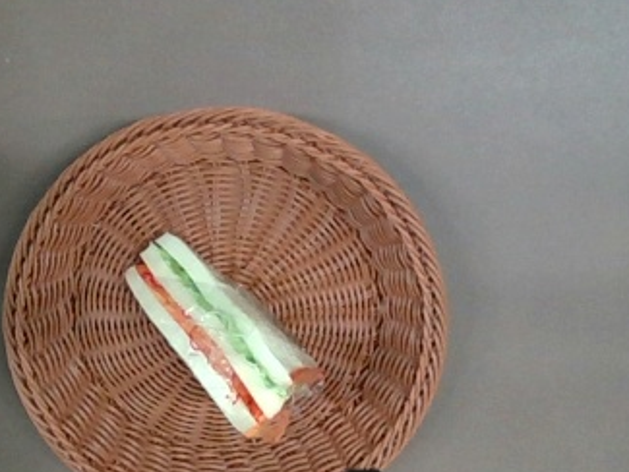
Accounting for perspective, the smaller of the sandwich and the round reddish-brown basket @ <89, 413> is the sandwich.
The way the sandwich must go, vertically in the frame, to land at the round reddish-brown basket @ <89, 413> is down.
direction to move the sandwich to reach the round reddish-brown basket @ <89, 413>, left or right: left
